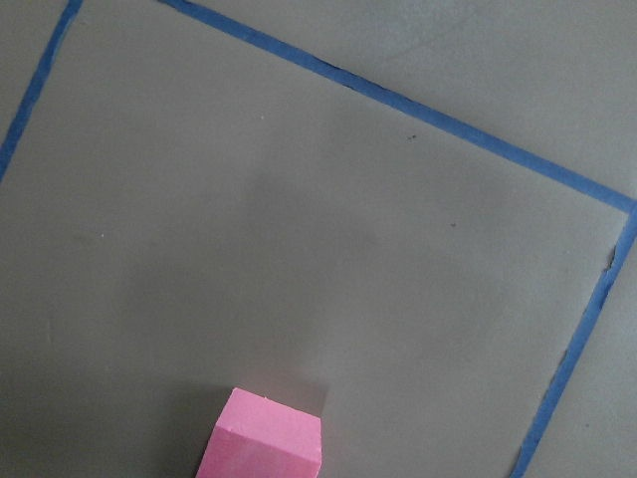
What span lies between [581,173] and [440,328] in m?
0.14

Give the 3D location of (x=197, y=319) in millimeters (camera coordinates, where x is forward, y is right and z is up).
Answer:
(308, -82, -55)

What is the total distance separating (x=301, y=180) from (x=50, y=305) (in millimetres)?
187

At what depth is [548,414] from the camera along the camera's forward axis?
30.9cm

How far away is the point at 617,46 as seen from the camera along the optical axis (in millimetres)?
303

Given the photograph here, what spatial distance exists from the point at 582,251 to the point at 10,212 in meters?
0.38

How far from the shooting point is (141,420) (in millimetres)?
309

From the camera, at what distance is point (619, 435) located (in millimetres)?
309

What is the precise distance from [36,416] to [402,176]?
29.4cm

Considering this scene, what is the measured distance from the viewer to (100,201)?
306 mm

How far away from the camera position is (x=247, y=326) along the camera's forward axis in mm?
308

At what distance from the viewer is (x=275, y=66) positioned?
304mm

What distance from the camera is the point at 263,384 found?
309mm

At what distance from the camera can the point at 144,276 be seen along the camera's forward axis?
30.7cm

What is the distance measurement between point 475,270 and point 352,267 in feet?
0.27

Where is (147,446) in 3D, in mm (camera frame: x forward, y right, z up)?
(309, -116, -141)

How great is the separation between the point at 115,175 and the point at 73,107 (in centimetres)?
5.4

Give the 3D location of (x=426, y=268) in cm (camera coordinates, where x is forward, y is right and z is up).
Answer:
(30.6, 7.1, -2.1)
